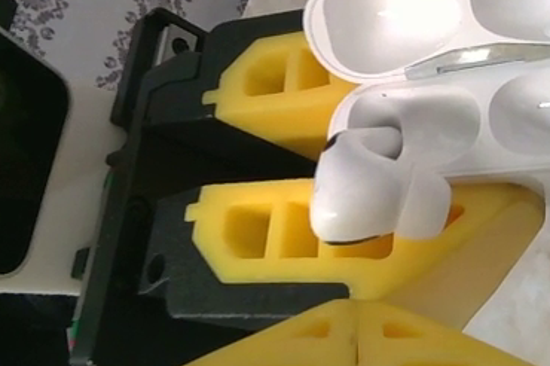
Input: In terms of actual size, which is smaller: the white charging case located at (482, 46) or the white earbud?
[A] the white earbud
[B] the white charging case
Output: [A]
Input: In this photo, with respect to the white charging case located at (482, 46), does the white earbud appear left or right?
[A] left
[B] right
Output: [A]
Input: To be placed on the white earbud, does the white charging case located at (482, 46) have to go down or up in the frame?
[A] up
[B] down
Output: [B]
